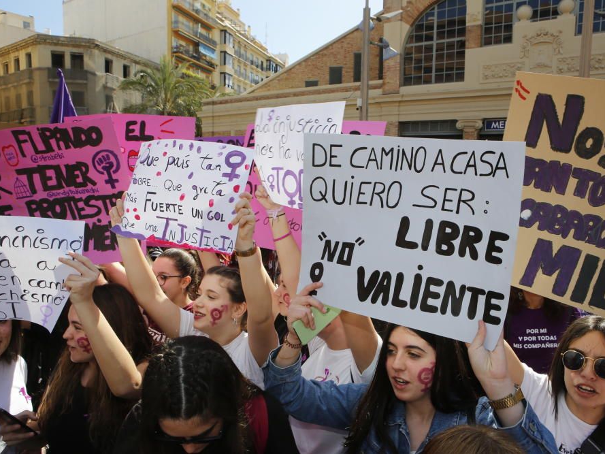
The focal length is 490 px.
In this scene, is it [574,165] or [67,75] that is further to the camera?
[67,75]

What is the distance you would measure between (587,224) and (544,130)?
50 cm

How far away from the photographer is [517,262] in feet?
7.48

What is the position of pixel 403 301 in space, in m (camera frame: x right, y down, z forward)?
(0.40, 0.29, 1.90)

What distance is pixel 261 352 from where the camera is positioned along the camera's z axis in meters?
2.45

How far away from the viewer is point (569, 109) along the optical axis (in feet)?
7.37

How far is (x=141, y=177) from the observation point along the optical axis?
3.15m

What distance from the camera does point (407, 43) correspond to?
2205 cm

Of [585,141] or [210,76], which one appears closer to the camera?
[585,141]

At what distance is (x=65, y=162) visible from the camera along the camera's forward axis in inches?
124

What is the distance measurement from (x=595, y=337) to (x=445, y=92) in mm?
20156

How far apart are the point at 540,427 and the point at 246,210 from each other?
5.71 ft

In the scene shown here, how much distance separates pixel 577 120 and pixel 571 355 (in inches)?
42.2

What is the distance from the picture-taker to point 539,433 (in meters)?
1.61

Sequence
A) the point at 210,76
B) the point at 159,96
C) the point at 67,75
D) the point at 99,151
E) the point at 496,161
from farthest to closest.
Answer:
the point at 210,76, the point at 67,75, the point at 159,96, the point at 99,151, the point at 496,161

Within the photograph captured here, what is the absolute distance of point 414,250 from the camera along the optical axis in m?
1.94

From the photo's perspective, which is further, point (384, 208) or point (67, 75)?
point (67, 75)

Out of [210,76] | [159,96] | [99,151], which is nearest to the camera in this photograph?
[99,151]

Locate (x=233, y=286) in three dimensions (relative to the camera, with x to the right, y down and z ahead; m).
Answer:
(-0.41, 0.35, 2.85)

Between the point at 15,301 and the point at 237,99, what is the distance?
2528 centimetres

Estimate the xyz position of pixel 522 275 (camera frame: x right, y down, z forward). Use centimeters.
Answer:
(103, 23, 225)

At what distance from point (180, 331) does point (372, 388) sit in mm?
1442

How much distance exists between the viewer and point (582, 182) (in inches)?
87.9
